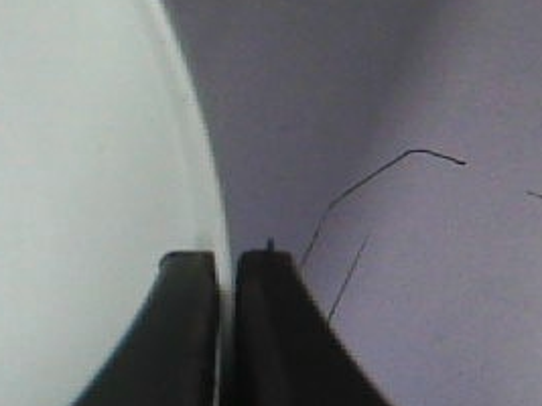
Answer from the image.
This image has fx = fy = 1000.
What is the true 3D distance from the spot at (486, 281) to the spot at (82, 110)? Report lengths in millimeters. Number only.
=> 1064
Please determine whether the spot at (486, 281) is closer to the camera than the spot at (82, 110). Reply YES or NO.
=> NO.
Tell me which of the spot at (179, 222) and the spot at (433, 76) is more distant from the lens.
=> spot at (433, 76)
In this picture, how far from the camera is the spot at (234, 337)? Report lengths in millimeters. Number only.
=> 109
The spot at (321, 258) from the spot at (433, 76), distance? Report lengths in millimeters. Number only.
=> 288
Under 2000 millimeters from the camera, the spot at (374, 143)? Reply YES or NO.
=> YES.
